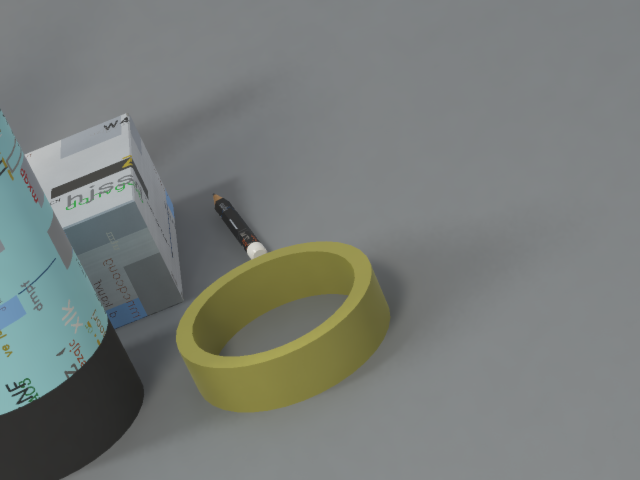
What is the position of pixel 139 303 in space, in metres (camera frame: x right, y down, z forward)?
(-0.087, 0.031, 0.816)

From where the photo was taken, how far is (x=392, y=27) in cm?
101.4

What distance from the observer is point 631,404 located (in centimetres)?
62.6

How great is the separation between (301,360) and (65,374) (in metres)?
0.100

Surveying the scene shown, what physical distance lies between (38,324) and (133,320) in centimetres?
12.3

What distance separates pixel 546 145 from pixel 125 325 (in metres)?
0.222

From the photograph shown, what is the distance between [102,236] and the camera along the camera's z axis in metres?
0.797

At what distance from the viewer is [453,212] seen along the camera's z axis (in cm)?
79.7

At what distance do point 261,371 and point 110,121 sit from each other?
234 millimetres

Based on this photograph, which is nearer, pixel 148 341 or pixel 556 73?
pixel 148 341

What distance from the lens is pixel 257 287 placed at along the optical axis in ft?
2.544

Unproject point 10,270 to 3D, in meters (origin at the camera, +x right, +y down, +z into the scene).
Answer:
(-0.126, 0.012, 0.687)

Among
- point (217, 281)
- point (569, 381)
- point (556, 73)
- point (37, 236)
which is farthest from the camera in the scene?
point (556, 73)

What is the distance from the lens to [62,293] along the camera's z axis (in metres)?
0.709

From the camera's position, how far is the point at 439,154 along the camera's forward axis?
0.852 m

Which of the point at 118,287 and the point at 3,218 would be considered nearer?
the point at 3,218

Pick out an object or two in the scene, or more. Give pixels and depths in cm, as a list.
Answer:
- pencil [238,227]: 84.7 cm

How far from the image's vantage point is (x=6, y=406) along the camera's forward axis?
0.706 meters
